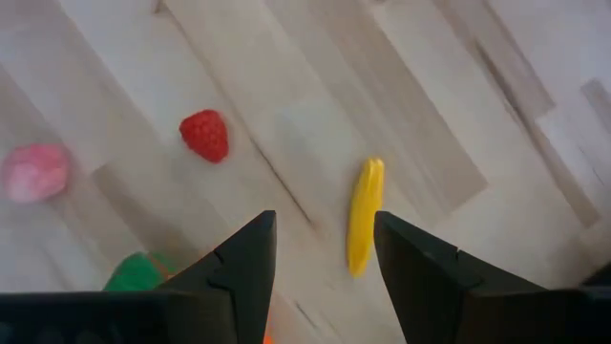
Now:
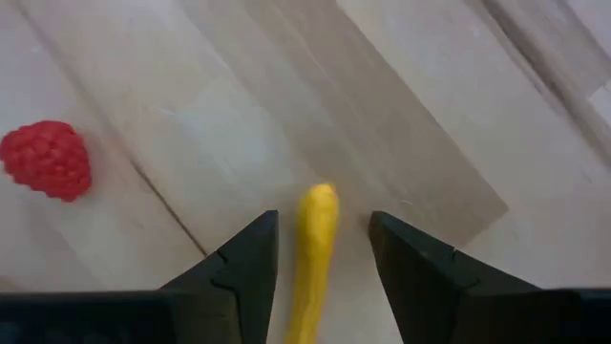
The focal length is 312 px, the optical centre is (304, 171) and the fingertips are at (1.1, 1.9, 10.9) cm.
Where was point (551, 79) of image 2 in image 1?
[516, 105]
